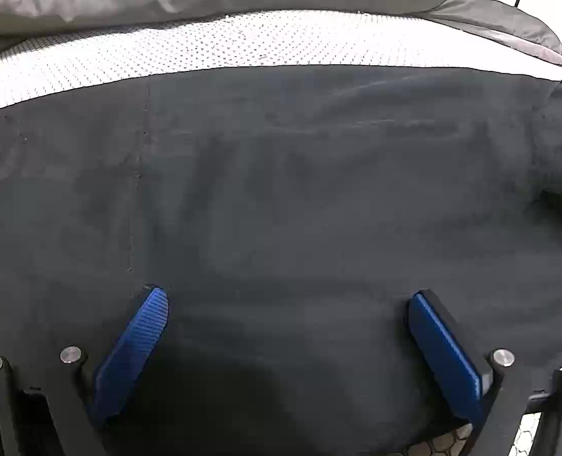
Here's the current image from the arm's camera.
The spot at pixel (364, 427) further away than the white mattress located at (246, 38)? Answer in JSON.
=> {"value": false}
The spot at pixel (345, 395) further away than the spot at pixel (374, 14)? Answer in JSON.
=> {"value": false}
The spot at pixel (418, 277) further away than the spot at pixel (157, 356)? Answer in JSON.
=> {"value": true}
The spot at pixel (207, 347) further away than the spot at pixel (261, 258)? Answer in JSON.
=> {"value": false}
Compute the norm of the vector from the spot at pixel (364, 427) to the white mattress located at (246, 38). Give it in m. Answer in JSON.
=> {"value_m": 0.357}
